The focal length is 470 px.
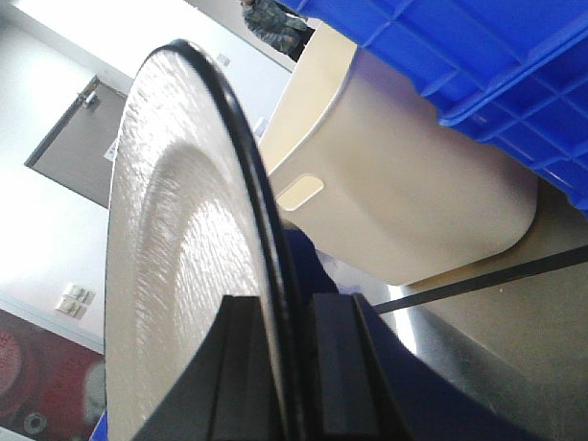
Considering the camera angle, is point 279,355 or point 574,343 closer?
point 279,355

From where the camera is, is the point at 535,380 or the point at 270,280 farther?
the point at 535,380

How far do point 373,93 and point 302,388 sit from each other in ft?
1.04

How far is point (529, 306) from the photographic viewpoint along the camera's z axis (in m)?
0.40

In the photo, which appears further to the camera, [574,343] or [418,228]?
[418,228]

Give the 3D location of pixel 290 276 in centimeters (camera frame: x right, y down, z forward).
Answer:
(-0.1, 1.2, 9.8)

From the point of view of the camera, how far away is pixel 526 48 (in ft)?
0.82

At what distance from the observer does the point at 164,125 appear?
18.4 centimetres

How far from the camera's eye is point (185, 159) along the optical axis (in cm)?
18.3

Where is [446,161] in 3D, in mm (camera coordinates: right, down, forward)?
(130, -50, 406)

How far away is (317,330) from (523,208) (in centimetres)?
39.3

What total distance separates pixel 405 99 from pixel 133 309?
259 millimetres

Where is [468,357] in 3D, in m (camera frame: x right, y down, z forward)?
(0.153, 0.120, 0.427)

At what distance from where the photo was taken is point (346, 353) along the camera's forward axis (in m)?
0.09

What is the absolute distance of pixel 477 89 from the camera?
0.28 meters

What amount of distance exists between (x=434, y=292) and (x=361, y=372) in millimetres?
456

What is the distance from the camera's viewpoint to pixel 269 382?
0.08m

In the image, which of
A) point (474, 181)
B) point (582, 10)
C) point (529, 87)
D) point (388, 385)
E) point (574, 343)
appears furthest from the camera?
point (474, 181)

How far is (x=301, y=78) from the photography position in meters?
0.65

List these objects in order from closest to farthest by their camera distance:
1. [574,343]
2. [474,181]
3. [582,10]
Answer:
1. [582,10]
2. [574,343]
3. [474,181]

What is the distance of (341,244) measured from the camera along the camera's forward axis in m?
0.52

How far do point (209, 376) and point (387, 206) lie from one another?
0.38 meters

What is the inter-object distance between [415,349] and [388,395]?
1.443 ft
